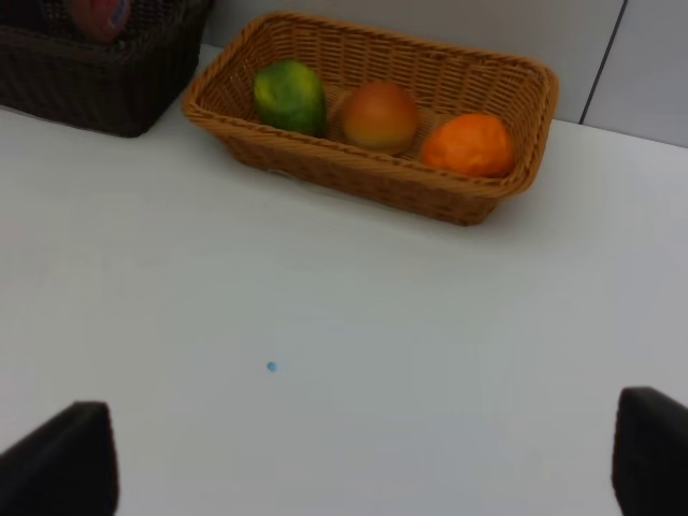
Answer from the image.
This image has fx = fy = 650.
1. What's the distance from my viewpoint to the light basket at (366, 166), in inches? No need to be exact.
19
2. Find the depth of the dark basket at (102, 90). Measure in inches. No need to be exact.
21
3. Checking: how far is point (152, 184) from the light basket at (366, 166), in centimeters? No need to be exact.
18
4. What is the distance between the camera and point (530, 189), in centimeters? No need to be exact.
57
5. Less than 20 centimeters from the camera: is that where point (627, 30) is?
No.
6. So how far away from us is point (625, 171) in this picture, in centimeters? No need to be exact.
59
